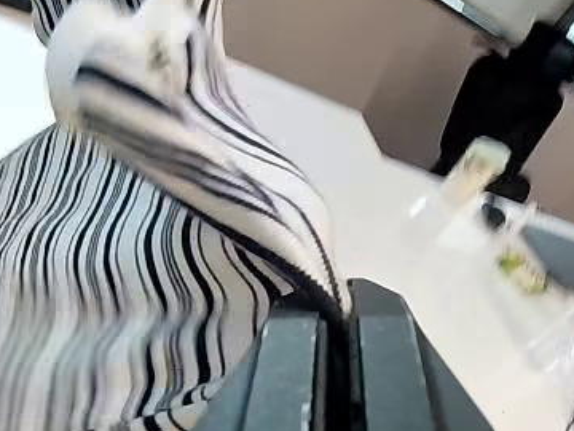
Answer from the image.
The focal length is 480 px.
Input: distance from pixel (216, 406) to pixel (459, 403) (cm)? Number only.
Output: 3.2
Input: what depth is pixel (570, 414) at
I need it in cm. Number only.
Output: 63.5
Input: Length of the straight line joining pixel (85, 51) and pixel (570, 414) (cm)? Number only.
Output: 76.6
Input: Is pixel (209, 209) in front of pixel (467, 171), as seen from the camera? (Y/N)
Output: Y
Input: Camera-to-pixel (459, 403) range (cm)? Number only.
Output: 5.9
Input: Check which of pixel (216, 406) and pixel (450, 206) is farther from the camera.
Output: pixel (450, 206)
Input: distance pixel (450, 206) and pixel (209, 209)
I need it in cm. Number only.
Output: 90.4
Input: what is distance of pixel (85, 51) to the camera
I need it in cm. Number only.
Output: 9.7
